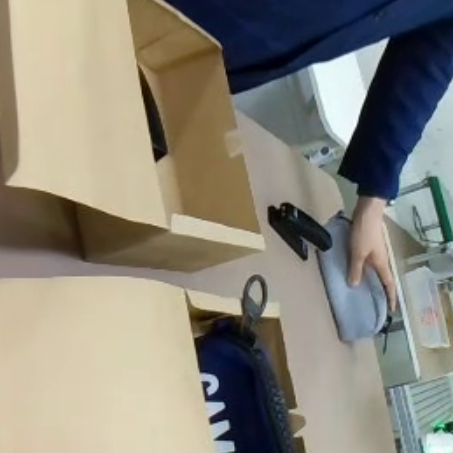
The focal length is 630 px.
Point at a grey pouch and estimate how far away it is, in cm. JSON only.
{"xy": [357, 305], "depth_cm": 113.8}
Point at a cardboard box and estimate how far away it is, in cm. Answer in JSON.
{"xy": [86, 378], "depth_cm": 35.3}
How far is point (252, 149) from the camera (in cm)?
89.8
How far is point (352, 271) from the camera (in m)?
1.095
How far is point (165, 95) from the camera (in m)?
0.674
